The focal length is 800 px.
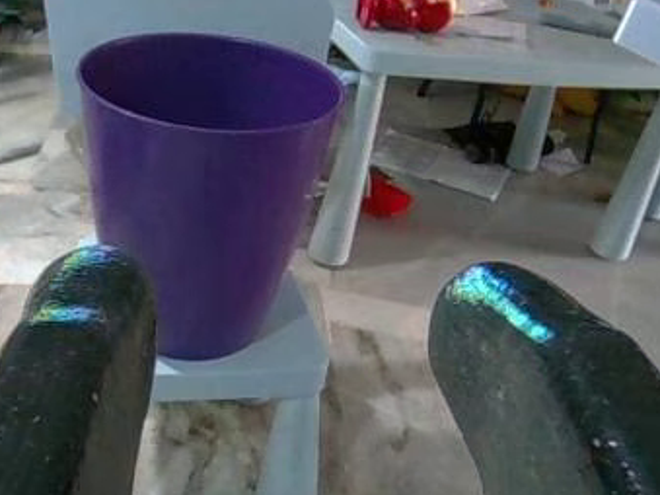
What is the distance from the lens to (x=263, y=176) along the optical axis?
79.5 centimetres

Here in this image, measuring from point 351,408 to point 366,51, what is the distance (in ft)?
2.006

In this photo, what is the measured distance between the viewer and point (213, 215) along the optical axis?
2.616ft

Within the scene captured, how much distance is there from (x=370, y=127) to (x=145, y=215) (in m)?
0.744

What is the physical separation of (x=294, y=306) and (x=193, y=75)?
31.1 cm

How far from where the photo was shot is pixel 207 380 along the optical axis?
88.2cm

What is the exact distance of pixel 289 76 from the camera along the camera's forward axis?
898mm

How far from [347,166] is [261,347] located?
650mm

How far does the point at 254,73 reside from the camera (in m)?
0.914

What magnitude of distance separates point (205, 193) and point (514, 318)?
2.351 ft

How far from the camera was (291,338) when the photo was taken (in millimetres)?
950

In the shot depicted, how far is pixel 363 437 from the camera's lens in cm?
122.7

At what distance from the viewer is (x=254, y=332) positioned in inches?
35.60

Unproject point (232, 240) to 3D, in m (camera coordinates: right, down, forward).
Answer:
(-0.102, -0.008, 0.812)

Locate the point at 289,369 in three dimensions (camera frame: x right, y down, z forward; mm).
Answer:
(-49, 138, 912)

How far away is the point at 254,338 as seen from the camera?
91.4cm

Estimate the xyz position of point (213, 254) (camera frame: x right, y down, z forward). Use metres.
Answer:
(-0.123, 0.006, 0.813)
